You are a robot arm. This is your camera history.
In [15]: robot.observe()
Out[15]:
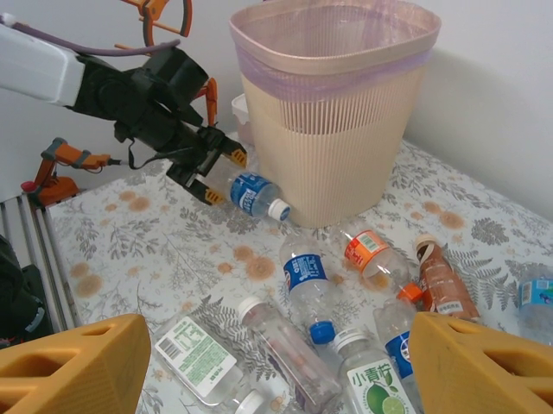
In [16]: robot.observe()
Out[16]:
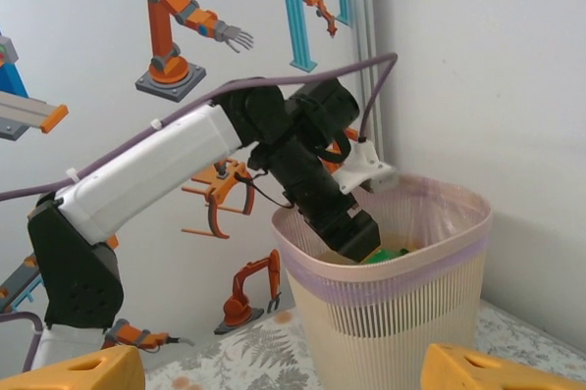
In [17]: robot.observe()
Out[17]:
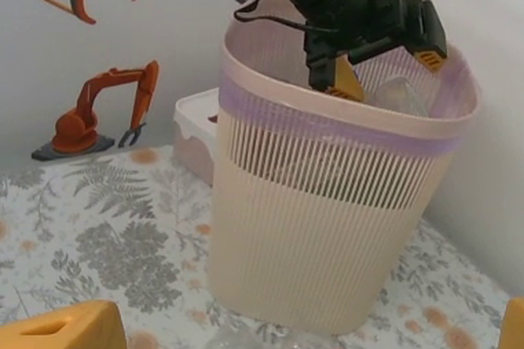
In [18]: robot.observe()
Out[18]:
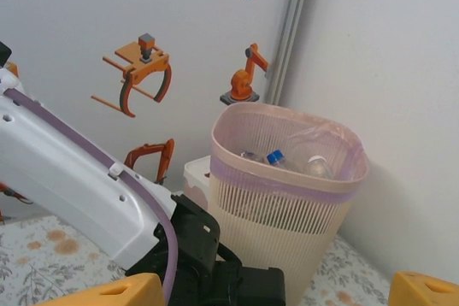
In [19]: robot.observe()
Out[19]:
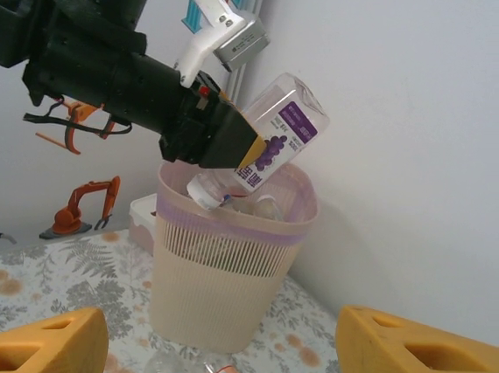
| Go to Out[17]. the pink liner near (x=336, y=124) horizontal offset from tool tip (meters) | 0.022 right |
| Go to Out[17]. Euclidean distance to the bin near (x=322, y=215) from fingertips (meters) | 0.425 |
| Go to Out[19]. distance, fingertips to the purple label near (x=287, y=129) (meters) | 0.275 |
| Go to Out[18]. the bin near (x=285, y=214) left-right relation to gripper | right |
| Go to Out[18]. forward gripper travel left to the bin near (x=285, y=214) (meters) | 0.350 |
